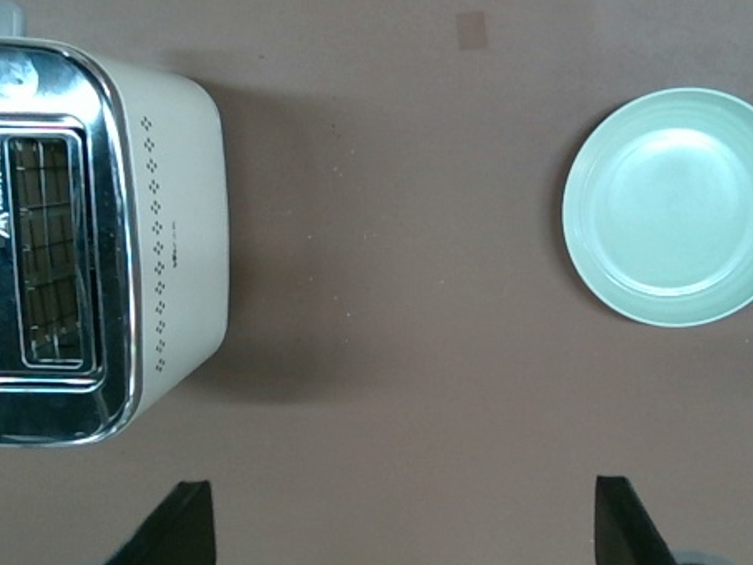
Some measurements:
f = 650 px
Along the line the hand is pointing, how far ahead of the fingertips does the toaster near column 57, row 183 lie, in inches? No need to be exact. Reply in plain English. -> The gripper's remaining advance to be level with the toaster near column 57, row 183 is 10 inches.
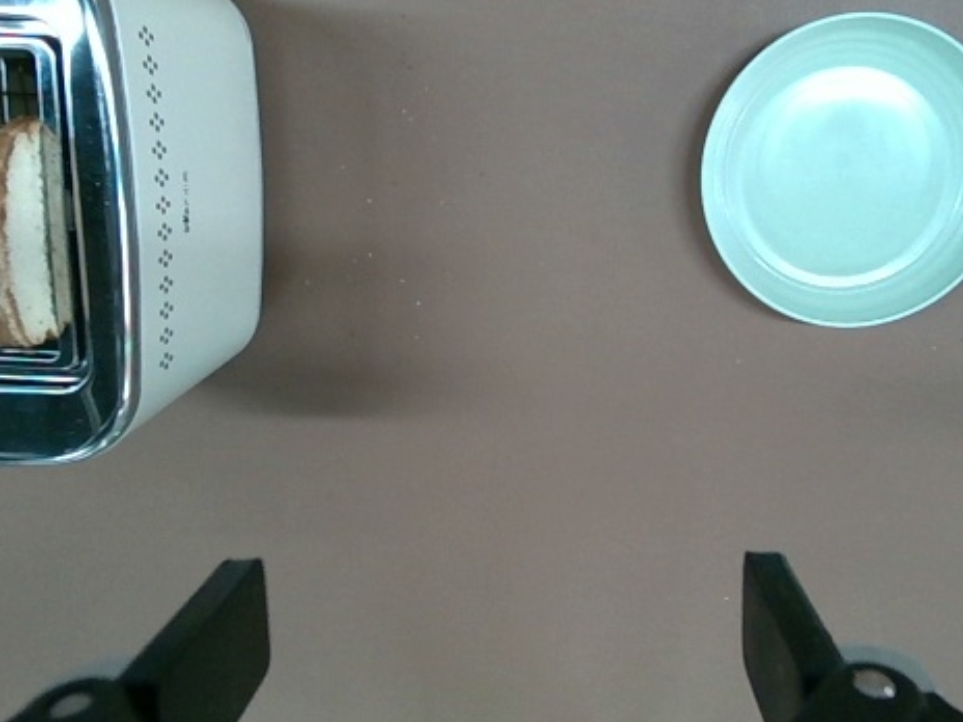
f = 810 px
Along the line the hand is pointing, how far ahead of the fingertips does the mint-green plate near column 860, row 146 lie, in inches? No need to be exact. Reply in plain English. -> The gripper's remaining advance to be level with the mint-green plate near column 860, row 146 is 14 inches.
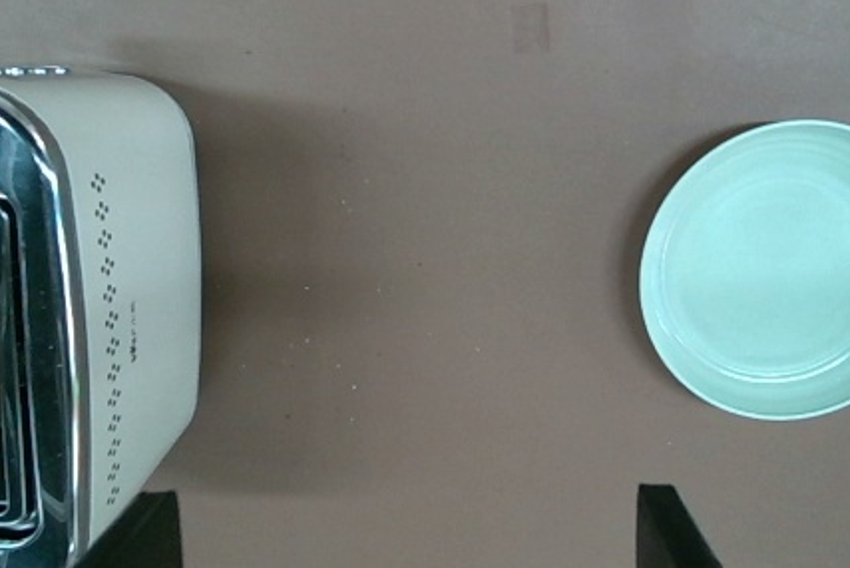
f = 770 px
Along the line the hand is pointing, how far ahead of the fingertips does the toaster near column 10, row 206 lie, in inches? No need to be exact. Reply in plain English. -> The gripper's remaining advance to be level with the toaster near column 10, row 206 is 6 inches.
